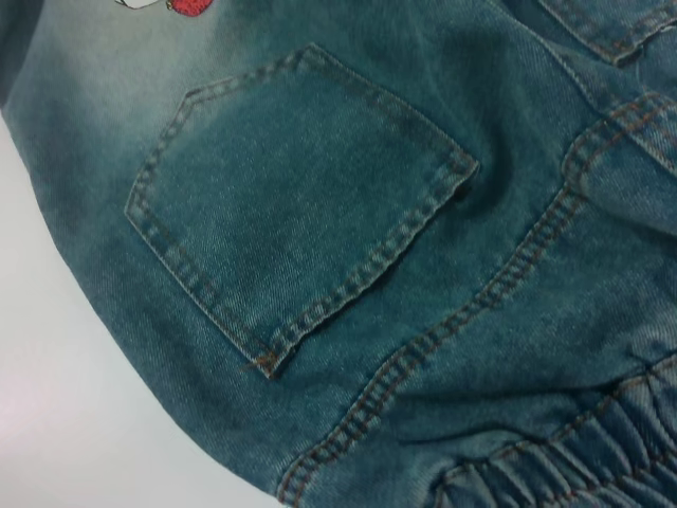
<question>Say the depth of the point at (36, 156).</question>
<answer>12.8 inches.</answer>
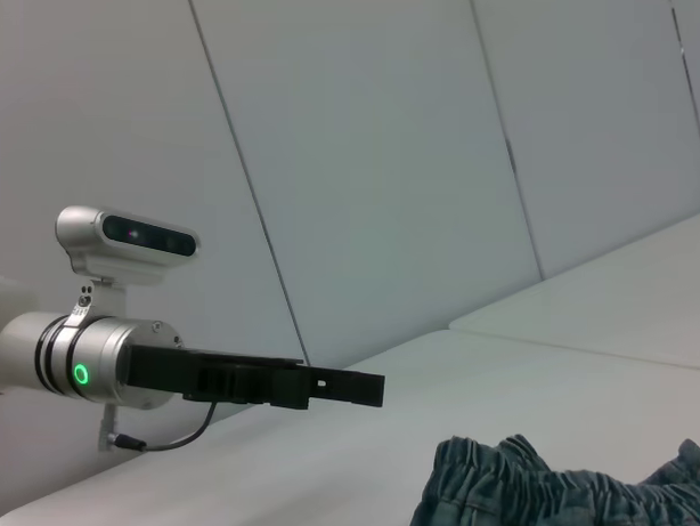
<question>Say the depth of the waistband at pixel (534, 483).</question>
<answer>14.7 inches.</answer>
